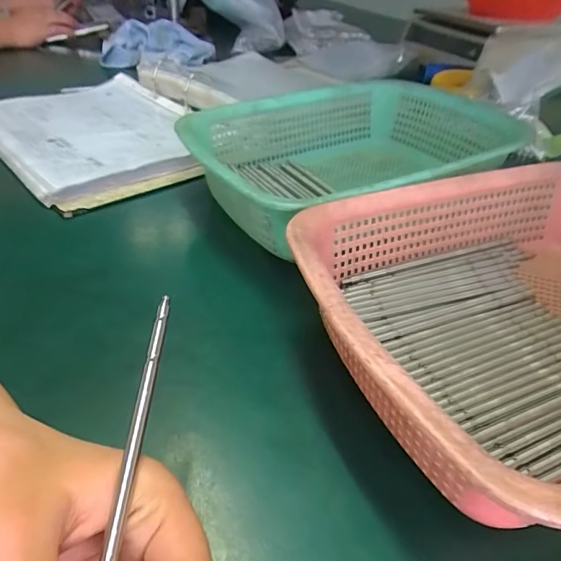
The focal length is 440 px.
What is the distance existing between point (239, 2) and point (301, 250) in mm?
843

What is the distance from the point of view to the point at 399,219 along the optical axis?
0.320 meters

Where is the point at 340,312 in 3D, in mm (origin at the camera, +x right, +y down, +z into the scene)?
(29, 15, 211)

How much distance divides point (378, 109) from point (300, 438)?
42.1 centimetres

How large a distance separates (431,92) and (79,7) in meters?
1.018

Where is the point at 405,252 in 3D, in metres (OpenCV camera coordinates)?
(0.096, -0.022, 0.336)

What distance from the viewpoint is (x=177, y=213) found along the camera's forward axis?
0.438 metres

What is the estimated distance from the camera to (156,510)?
15.2 cm

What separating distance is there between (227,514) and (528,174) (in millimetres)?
324

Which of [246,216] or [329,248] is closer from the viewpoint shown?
[329,248]

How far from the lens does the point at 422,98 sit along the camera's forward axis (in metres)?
0.499

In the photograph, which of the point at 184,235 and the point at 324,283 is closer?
the point at 324,283

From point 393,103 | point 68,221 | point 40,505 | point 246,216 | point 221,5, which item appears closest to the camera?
point 40,505

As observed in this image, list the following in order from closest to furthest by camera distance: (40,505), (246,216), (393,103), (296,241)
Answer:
1. (40,505)
2. (296,241)
3. (246,216)
4. (393,103)

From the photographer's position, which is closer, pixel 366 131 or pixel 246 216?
pixel 246 216

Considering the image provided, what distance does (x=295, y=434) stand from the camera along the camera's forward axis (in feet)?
0.811

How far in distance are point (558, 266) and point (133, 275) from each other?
1.140 ft

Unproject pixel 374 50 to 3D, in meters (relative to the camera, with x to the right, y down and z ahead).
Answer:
(0.188, -0.461, 0.878)

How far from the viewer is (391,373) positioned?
0.180 m

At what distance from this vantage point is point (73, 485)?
0.149 m

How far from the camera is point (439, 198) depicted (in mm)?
326

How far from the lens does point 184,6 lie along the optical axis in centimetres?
122.0

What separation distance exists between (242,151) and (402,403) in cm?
37.0
